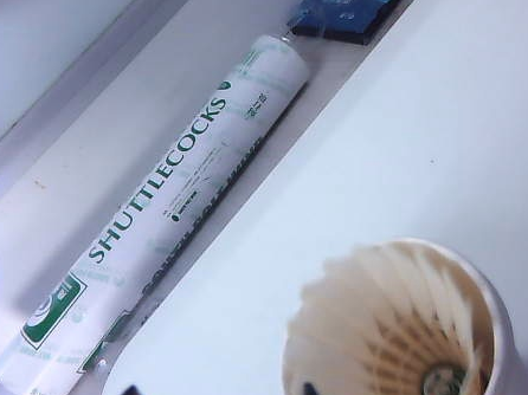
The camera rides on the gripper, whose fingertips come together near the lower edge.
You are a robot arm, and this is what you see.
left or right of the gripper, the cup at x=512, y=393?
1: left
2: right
2
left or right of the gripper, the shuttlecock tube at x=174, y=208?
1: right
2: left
2
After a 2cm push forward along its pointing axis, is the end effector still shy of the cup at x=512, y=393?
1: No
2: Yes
2
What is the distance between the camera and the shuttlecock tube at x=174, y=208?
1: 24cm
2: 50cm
2
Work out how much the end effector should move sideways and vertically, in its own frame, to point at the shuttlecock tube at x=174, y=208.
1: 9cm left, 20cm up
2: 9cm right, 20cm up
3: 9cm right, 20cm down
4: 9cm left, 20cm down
4
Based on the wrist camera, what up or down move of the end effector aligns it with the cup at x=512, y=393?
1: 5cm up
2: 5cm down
2
